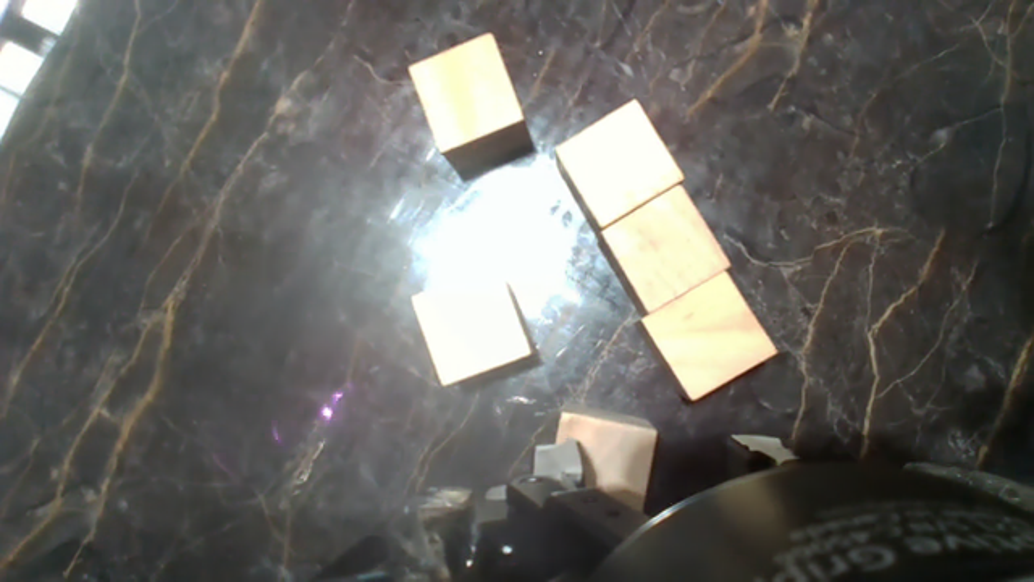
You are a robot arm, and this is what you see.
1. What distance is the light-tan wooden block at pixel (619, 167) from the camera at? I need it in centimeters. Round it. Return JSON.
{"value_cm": 23}
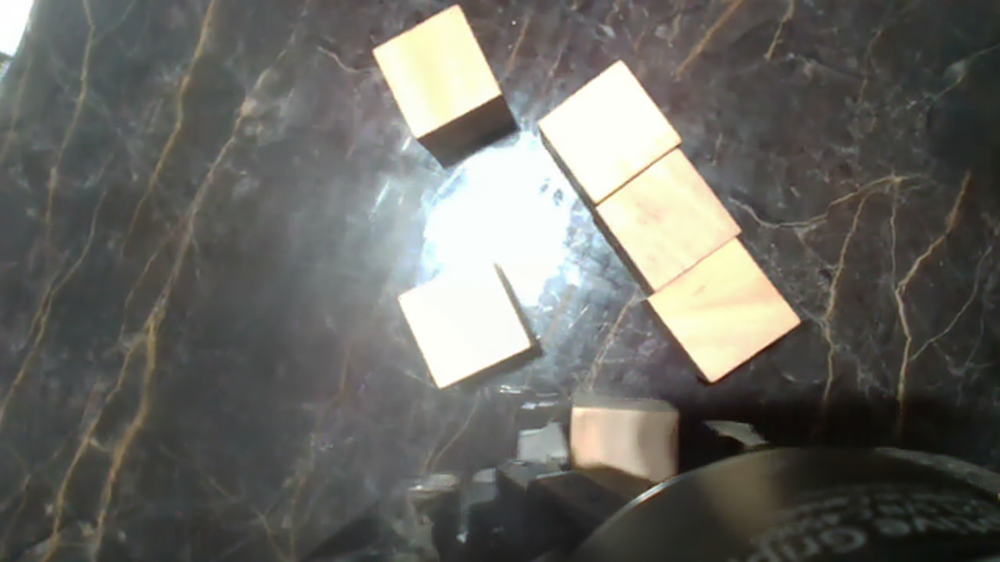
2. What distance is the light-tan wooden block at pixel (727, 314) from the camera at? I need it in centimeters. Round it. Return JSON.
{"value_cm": 21}
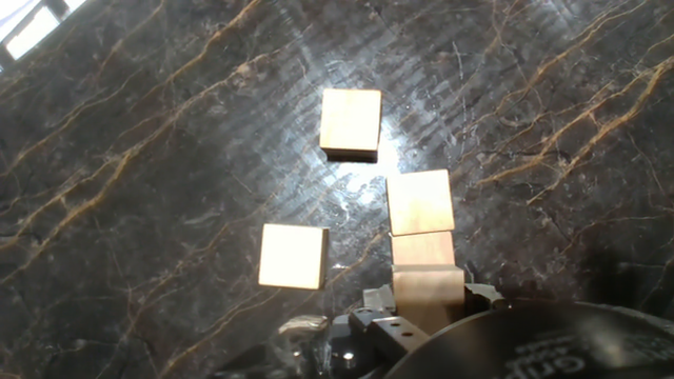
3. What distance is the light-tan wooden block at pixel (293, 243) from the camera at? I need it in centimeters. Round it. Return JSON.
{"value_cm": 23}
